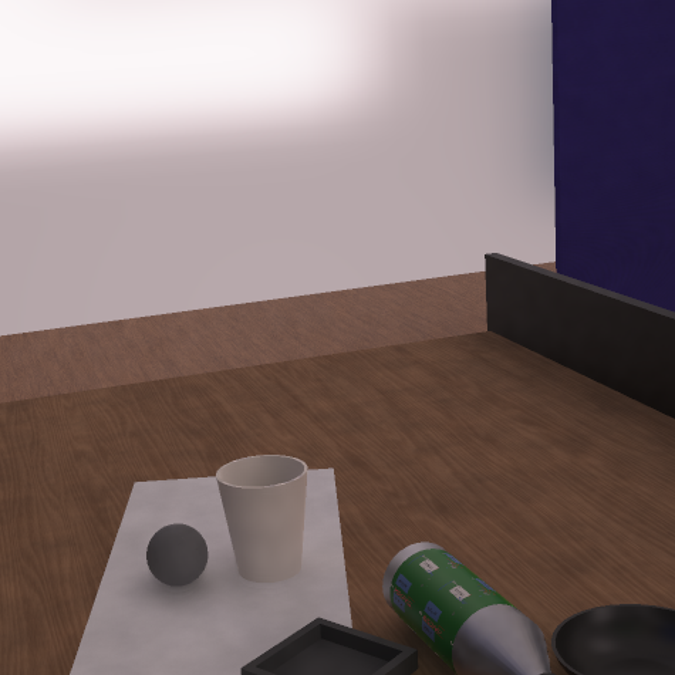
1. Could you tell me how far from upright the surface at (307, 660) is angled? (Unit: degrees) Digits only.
90
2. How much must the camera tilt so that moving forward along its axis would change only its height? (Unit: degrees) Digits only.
76
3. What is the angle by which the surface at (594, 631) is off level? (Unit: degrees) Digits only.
50
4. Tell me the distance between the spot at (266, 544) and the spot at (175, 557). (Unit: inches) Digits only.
3
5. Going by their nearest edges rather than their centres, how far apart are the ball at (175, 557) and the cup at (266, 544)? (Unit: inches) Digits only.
1
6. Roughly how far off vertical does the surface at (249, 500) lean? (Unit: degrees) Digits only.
8
